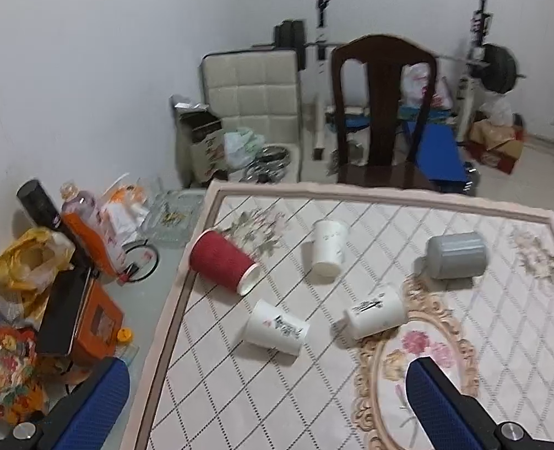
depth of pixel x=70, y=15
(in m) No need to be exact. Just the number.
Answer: 0.54
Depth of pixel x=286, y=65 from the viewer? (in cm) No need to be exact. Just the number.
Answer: 127
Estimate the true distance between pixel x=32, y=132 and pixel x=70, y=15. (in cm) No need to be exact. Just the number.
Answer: 29
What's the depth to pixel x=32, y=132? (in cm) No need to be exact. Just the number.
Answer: 51
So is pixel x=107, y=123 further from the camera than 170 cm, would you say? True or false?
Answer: false
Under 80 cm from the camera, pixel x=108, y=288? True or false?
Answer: true
